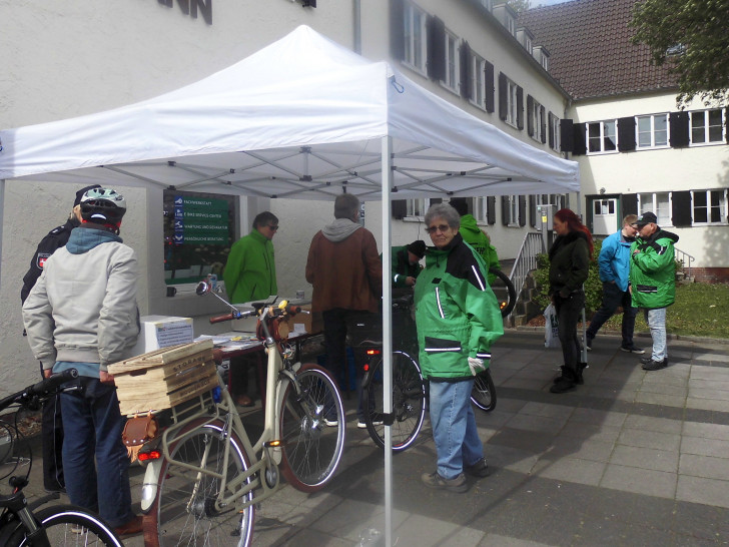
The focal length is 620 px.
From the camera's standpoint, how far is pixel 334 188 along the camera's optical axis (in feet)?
23.1

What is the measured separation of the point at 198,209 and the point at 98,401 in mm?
4304

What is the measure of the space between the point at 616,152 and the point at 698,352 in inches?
723

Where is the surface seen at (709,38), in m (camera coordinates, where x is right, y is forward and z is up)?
(6.86, 12.30, 4.67)

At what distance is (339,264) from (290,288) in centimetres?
355

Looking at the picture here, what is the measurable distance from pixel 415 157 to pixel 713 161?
881 inches

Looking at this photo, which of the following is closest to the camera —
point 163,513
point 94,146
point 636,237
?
point 163,513

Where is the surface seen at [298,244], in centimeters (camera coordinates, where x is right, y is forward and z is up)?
(-92, 867, 40)

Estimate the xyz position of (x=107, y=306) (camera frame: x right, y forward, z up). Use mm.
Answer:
(-1272, 3064, -161)

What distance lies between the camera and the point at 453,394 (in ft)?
12.3

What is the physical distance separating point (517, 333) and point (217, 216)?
553 centimetres

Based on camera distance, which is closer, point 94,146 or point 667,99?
point 94,146

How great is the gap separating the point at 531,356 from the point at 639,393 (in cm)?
209

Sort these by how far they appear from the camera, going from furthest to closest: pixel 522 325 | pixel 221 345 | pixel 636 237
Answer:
pixel 522 325 → pixel 636 237 → pixel 221 345

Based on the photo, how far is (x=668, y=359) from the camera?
26.5 feet

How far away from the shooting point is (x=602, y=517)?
3555mm

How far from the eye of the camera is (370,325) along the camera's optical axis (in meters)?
4.78

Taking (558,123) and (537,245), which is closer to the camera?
(537,245)

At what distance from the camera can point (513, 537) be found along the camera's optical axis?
3326mm

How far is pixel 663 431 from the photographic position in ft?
16.8

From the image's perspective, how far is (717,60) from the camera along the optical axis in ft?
42.0

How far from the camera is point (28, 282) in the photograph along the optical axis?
4082 millimetres

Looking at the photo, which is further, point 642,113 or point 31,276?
point 642,113
